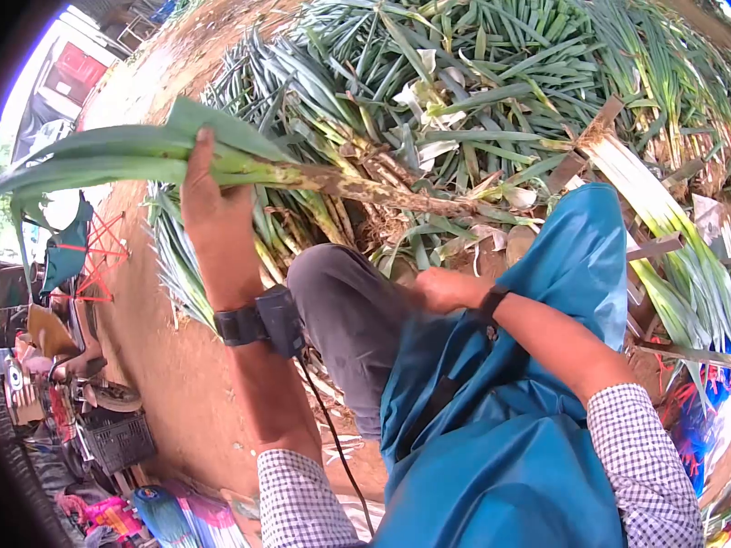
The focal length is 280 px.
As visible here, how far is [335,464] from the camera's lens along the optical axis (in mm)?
830

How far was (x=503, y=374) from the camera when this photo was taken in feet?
1.177

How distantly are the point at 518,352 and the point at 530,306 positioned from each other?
0.098m

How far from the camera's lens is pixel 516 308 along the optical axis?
1.073 feet

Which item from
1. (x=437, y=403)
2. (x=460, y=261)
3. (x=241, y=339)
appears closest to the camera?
(x=241, y=339)

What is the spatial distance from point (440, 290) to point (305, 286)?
0.200 m

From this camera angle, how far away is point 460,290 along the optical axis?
1.302ft

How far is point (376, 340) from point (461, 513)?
262mm

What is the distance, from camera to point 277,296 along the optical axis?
0.247m

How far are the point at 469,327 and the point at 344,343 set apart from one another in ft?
0.682

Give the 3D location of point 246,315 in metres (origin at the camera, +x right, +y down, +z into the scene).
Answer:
(-0.120, 0.041, 0.263)

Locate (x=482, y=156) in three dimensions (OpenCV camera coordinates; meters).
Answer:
(0.355, -0.372, 0.771)

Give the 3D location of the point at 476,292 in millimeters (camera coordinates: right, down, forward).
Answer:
(158, 27, 379)

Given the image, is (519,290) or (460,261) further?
(460,261)

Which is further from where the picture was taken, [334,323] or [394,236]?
[394,236]

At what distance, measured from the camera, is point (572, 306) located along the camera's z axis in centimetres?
31.3

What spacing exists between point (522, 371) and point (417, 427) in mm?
185

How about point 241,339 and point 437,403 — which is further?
point 437,403

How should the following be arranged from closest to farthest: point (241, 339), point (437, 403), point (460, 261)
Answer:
point (241, 339), point (437, 403), point (460, 261)

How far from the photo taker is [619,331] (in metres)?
0.284

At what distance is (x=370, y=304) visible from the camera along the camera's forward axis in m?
0.407

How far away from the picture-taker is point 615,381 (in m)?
0.202

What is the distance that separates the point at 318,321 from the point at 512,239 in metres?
0.590
